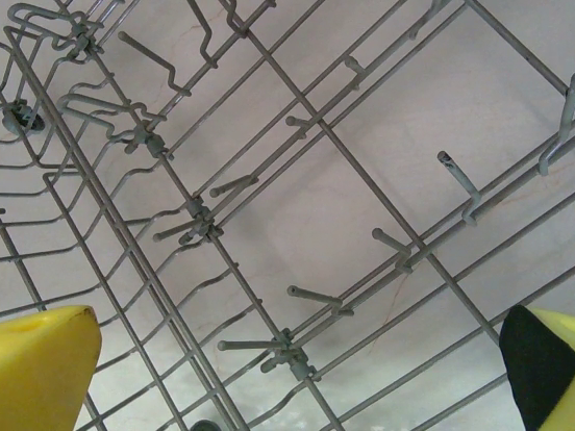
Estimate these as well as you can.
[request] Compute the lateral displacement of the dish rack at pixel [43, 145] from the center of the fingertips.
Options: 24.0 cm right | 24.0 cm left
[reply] 24.0 cm left
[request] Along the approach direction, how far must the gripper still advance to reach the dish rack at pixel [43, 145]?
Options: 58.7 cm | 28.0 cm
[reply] 28.0 cm
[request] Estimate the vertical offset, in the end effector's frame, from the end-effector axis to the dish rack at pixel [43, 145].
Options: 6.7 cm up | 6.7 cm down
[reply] 6.7 cm down
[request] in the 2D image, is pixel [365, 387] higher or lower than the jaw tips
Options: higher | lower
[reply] lower
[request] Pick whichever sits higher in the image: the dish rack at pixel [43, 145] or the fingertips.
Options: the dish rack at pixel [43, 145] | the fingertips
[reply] the dish rack at pixel [43, 145]
